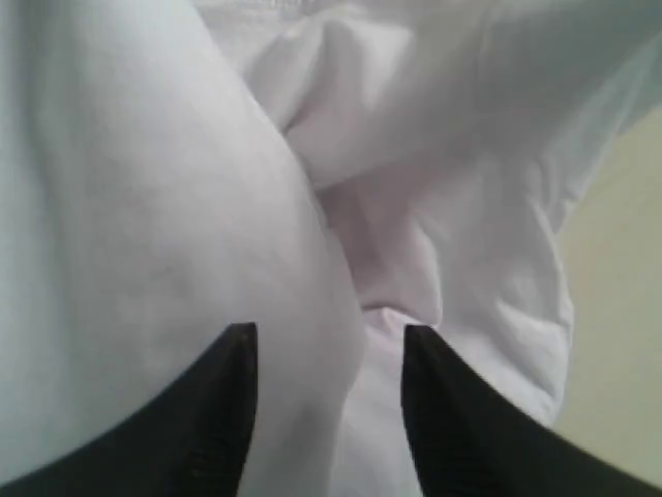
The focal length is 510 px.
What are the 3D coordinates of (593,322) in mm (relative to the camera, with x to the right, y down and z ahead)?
(127, 47, 247)

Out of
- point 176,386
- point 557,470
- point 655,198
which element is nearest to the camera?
point 557,470

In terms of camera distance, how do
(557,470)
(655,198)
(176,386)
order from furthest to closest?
1. (655,198)
2. (176,386)
3. (557,470)

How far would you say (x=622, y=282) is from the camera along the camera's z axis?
246 mm

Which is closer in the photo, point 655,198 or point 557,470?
point 557,470

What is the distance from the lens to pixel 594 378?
0.829ft

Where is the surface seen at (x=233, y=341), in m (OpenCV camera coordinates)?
(-0.019, 0.023, 0.103)

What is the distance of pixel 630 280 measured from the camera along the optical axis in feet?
0.807

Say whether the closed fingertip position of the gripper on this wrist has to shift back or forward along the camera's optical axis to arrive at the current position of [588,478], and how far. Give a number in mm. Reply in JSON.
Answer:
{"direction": "back", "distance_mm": 58}

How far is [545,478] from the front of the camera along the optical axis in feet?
0.203

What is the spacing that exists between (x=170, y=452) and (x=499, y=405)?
0.051 metres

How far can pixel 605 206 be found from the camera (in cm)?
24.0

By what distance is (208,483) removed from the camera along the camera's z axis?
0.253ft

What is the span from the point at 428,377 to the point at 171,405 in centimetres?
4.6

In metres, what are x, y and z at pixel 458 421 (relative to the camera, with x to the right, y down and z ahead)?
(0.020, 0.030, 0.079)

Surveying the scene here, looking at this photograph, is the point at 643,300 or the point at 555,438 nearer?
the point at 555,438

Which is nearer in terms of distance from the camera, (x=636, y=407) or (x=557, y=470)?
(x=557, y=470)

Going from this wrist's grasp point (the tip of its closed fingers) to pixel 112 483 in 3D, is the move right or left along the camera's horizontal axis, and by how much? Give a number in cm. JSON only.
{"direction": "left", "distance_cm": 2.7}

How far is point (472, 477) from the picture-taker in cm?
7.2

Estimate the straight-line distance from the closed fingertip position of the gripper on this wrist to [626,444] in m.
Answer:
0.219

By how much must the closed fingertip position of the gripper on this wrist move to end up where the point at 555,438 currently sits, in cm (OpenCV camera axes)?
(3.1, -0.1, -4.6)

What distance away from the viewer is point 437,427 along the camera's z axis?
0.092m

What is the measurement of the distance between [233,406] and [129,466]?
31mm

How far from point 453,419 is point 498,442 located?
0.011 m

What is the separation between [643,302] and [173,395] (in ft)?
0.797

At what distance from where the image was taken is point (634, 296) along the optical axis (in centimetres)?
24.8
